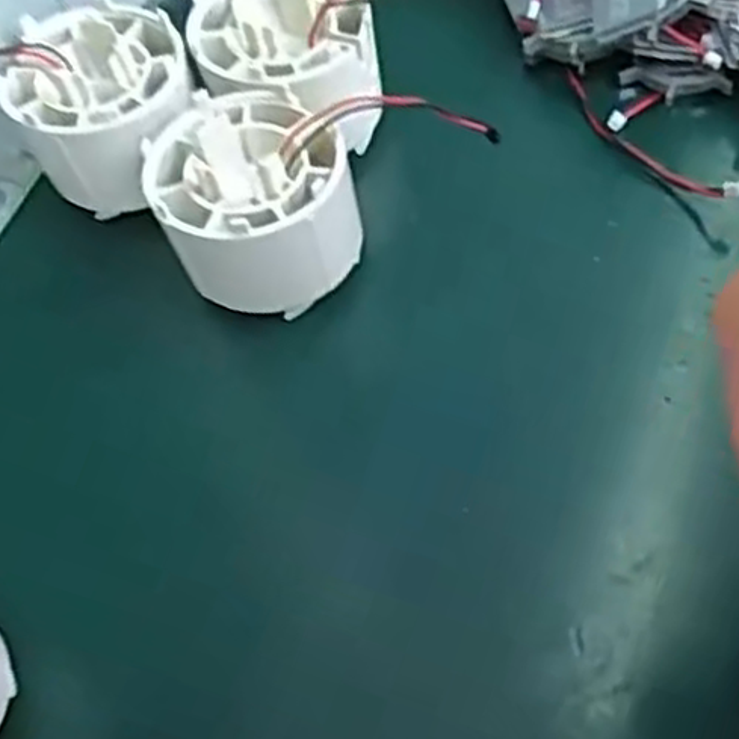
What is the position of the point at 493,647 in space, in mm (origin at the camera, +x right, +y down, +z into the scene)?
(39, 90, 288)

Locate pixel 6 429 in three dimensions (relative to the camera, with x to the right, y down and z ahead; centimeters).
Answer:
(-9.9, 1.9, 27.5)

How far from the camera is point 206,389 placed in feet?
0.990

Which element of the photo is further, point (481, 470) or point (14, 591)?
point (481, 470)

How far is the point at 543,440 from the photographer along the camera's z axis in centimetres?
31.1

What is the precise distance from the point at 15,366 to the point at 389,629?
0.434 feet

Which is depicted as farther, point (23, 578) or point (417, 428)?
point (417, 428)

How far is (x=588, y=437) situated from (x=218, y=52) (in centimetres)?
16.1

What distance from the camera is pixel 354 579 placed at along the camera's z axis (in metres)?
0.295

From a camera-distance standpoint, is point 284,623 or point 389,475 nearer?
point 284,623

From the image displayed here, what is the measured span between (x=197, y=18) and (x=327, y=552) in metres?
0.161

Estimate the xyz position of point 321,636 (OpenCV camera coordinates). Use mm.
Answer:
(-15, 83, 283)

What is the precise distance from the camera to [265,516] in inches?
11.68

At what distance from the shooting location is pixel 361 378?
0.315m

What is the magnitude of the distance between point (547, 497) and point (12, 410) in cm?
16.4

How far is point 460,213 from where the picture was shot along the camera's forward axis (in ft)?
1.020

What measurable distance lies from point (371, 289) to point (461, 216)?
0.038m

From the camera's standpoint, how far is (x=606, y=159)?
297mm

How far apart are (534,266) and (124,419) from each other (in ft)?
0.449

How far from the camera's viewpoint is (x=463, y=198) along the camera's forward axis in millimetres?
310

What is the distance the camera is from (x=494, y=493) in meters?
0.310

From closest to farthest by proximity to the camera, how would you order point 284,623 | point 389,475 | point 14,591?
1. point 14,591
2. point 284,623
3. point 389,475

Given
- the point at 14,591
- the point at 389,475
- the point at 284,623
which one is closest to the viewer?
the point at 14,591
